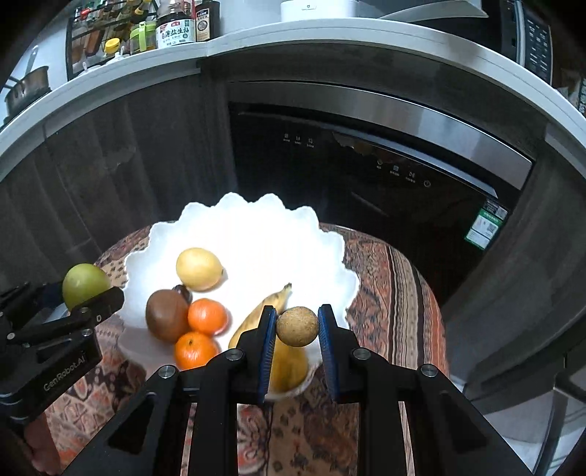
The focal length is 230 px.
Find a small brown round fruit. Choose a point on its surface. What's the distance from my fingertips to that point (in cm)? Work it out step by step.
Where the fingertips would meet: at (298, 314), depth ≈ 12.9 cm
Small brown round fruit: at (296, 325), depth ≈ 11.6 cm
Ahead = object depth - fingertip depth = 11.6 - 12.9 = -1.3 cm
Right of the fingertips ≈ -0.1 cm
Down from the fingertips ≈ 0.3 cm
Distance = √(ahead² + right² + down²) = √((-1.3)² + (-0.1)² + 0.3²) = 1.3 cm
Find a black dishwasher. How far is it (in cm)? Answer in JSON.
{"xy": [348, 171], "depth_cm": 37.4}
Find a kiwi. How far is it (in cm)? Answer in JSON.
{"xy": [167, 320], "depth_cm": 19.8}
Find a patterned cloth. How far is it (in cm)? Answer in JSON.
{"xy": [396, 286], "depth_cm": 29.4}
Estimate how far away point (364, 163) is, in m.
0.344
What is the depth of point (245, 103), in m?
0.398
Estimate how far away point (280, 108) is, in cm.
36.6
